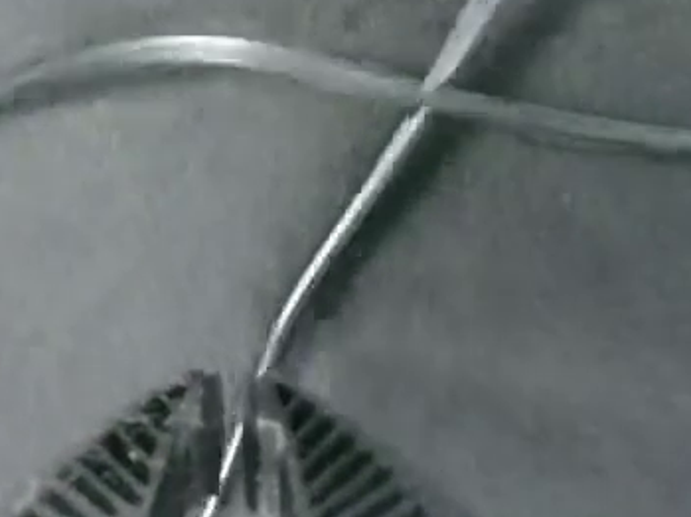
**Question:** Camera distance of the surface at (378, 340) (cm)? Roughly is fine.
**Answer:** 13 centimeters

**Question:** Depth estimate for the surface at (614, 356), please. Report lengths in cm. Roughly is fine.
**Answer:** 12 centimeters

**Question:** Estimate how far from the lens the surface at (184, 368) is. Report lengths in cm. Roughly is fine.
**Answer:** 14 centimeters

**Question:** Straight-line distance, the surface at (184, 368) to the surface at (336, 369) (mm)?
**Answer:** 24 millimeters

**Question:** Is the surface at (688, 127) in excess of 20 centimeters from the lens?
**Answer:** No

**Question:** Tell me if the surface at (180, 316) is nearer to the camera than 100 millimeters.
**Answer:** No

